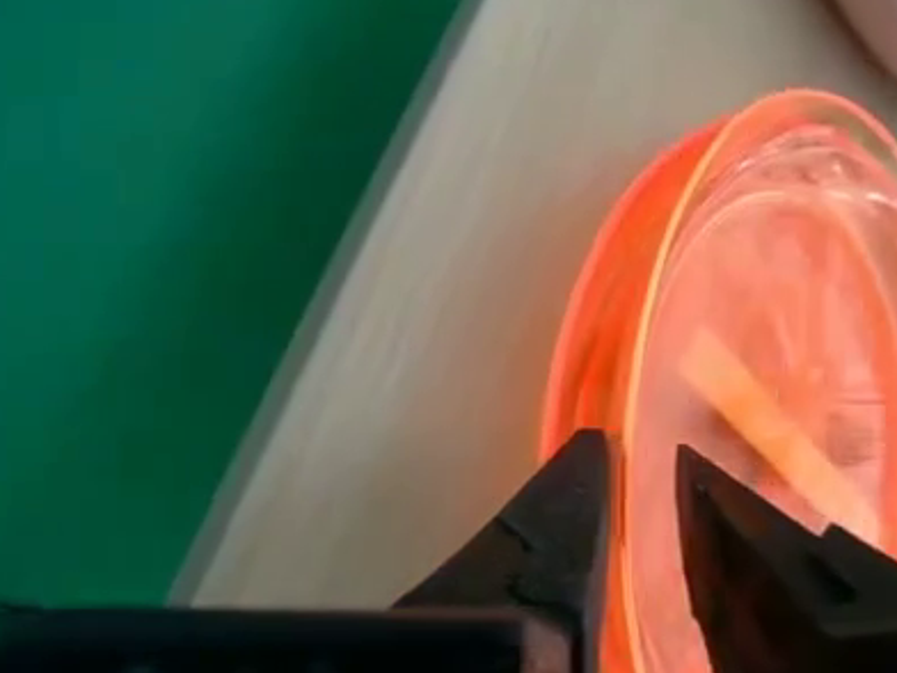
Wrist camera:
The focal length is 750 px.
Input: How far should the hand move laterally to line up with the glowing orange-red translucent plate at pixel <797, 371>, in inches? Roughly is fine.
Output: Right by 2 inches.
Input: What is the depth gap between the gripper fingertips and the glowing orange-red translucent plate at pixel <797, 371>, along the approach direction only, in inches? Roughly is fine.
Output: 3 inches.
